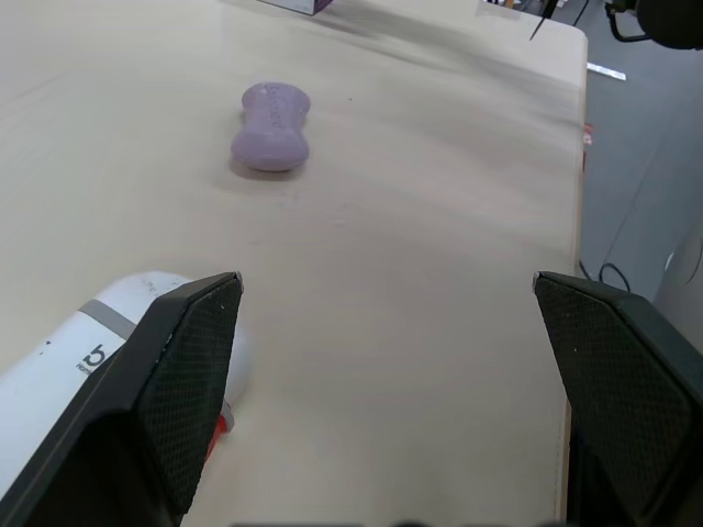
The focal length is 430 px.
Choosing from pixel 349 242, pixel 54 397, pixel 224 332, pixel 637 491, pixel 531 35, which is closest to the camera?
pixel 637 491

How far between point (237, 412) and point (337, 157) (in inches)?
6.94

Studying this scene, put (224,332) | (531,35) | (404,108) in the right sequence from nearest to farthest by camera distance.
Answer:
(224,332)
(404,108)
(531,35)

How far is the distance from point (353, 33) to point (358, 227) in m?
0.282

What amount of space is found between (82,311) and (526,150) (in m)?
0.299

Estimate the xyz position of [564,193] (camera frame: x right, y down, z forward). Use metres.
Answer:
(0.144, -0.047, 0.287)

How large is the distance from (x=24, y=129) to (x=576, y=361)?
1.055 feet

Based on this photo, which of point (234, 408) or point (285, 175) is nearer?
point (234, 408)

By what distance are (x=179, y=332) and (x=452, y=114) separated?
1.051ft

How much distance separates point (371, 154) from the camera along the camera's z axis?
0.287m

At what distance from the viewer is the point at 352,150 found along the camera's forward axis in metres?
0.286

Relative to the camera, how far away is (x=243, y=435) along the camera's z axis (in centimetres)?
15.3

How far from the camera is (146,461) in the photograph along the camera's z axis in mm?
60

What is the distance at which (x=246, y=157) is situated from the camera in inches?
10.11

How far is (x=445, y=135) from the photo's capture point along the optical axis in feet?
1.040

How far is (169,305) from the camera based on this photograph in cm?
7.5

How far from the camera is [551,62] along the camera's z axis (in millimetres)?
443

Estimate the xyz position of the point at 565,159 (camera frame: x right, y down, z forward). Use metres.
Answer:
(0.159, -0.077, 0.316)

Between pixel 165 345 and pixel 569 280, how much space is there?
82 millimetres

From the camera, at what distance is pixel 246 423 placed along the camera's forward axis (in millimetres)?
156

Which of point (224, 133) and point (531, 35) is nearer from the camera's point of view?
point (224, 133)

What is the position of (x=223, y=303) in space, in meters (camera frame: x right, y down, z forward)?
(-0.027, 0.009, 0.091)

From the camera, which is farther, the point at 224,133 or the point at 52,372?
the point at 224,133
